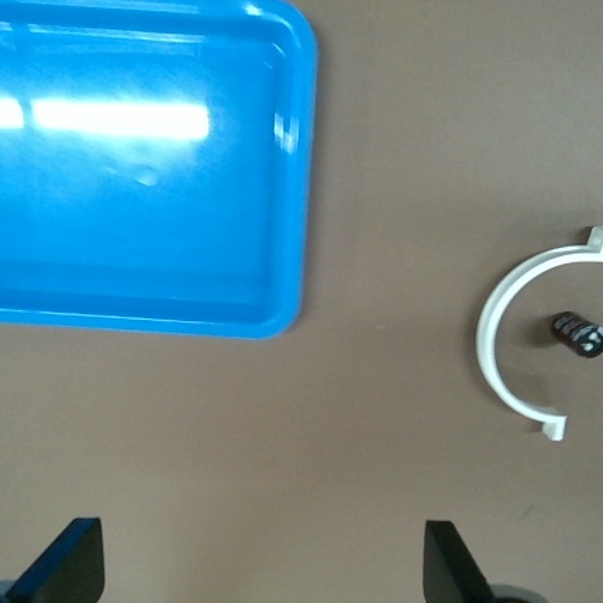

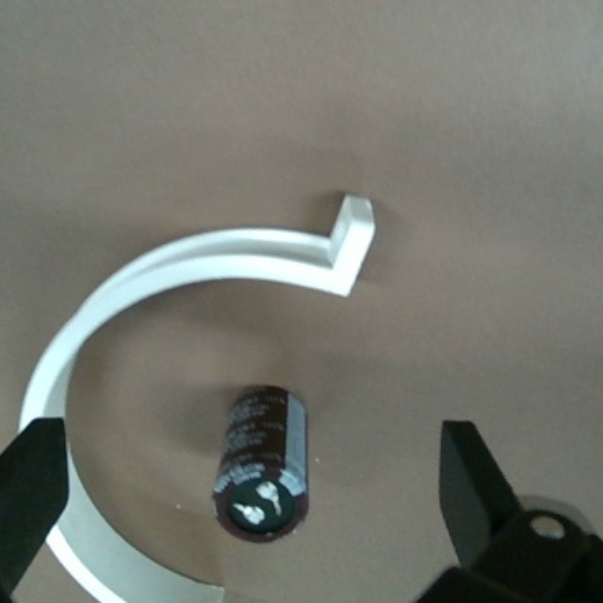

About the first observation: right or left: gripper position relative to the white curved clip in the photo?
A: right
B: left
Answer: B
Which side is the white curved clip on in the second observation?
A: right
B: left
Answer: B
